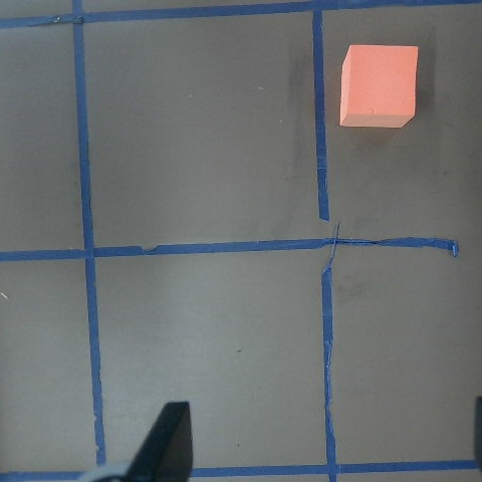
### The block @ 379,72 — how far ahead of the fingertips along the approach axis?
270 millimeters

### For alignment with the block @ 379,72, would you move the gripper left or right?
Right

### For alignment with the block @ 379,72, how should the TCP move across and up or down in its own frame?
59 millimeters right and 180 millimeters up

